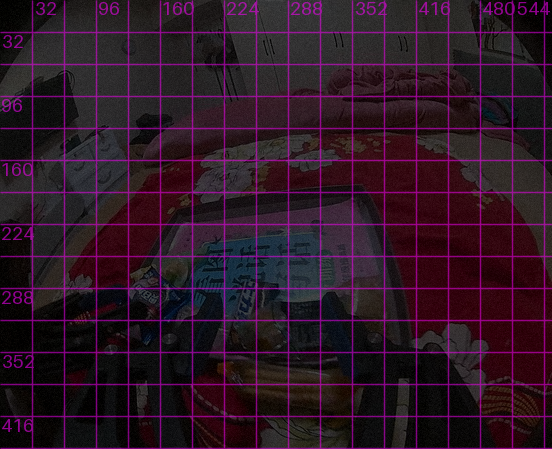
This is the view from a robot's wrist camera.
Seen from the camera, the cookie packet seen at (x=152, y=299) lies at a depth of 0.18 m.
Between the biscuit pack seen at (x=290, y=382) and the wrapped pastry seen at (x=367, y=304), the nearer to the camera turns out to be the biscuit pack.
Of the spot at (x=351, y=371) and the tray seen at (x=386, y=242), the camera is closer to the spot at (x=351, y=371).
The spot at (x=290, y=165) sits 0.38 m from the camera.
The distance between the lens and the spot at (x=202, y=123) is 0.63 m.
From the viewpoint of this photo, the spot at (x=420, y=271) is 0.19 m away.
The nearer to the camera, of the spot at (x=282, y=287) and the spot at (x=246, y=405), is the spot at (x=246, y=405).
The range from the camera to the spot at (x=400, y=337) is 0.14 m.
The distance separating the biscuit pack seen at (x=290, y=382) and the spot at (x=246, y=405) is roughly 0.06 m.
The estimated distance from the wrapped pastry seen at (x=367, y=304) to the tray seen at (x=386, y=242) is 0.08 m.
